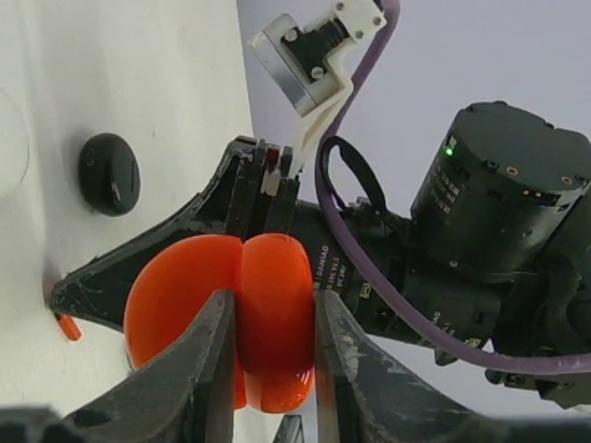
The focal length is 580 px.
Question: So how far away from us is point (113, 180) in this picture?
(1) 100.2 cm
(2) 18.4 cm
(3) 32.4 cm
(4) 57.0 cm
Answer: 3

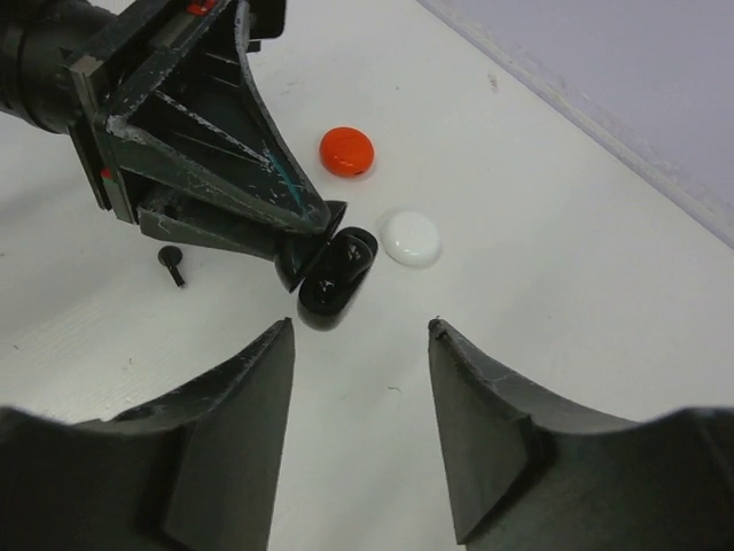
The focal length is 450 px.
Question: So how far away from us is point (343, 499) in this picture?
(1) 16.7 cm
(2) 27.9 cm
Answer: 2

